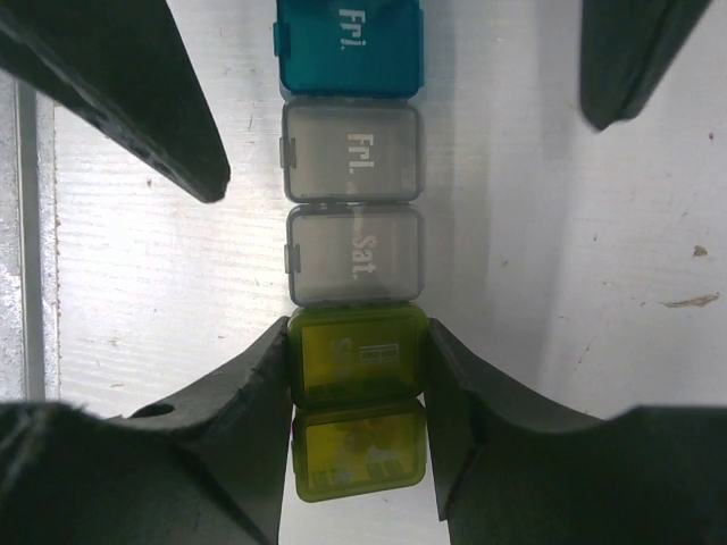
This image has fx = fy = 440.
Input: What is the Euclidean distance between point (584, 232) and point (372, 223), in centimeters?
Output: 7.3 cm
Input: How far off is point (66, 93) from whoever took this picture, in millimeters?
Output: 75 mm
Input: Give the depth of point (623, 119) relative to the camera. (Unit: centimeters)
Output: 8.9 cm
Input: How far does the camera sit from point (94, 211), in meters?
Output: 0.170 m
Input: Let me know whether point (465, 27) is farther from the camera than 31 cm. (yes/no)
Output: No
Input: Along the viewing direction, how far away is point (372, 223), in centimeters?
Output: 12.4 cm
